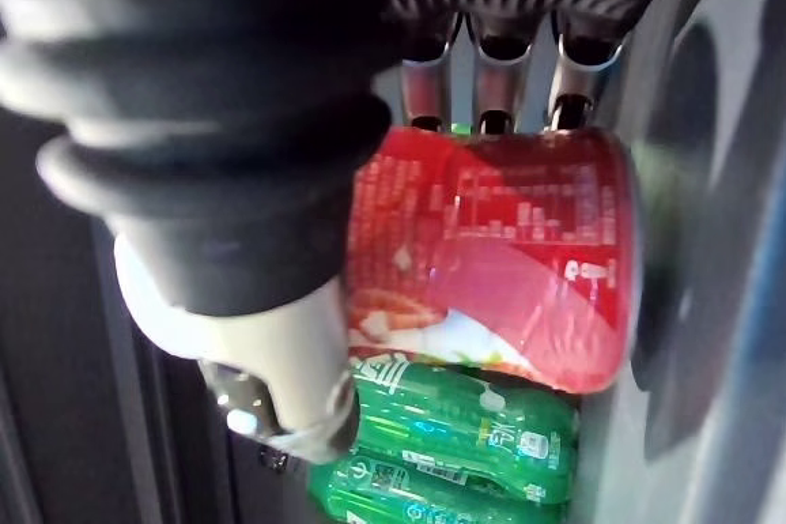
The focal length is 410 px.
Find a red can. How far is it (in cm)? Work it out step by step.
Location: (494, 259)
Endpoints: (492, 368), (494, 137)
Size in pixels = sqrt((494 - 492)**2 + (368 - 137)**2) = 231 px
Physical size ~ 5.5 cm
Depth = focal length * physical size / size in pixels = 410 * 5.5 / 231 = 9.8 cm
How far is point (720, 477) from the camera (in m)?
0.060
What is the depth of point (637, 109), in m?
0.150
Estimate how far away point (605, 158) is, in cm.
9.2
